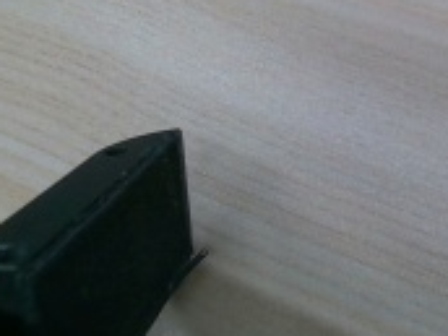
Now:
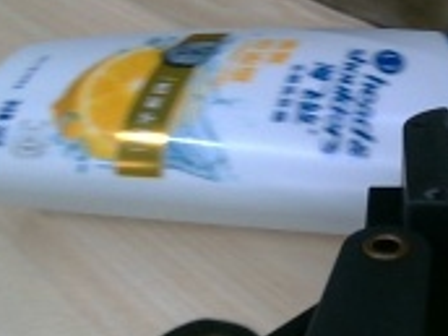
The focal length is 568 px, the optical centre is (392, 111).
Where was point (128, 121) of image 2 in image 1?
out of view
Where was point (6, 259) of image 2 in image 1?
out of view
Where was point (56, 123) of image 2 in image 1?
out of view
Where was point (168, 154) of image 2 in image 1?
out of view
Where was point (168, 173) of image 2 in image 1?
out of view
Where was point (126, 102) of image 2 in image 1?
out of view
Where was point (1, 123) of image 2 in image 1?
out of view
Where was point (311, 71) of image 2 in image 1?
out of view
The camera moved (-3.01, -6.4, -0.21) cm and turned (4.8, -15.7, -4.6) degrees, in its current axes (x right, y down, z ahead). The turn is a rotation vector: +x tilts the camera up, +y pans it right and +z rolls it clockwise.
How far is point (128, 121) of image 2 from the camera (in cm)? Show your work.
Match in image 1: out of view, so can't triangulate
Depth by eye ≈ 14.4 cm
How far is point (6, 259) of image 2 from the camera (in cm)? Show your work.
Match in image 1: out of view, so can't triangulate
Depth by eye ≈ 16.9 cm
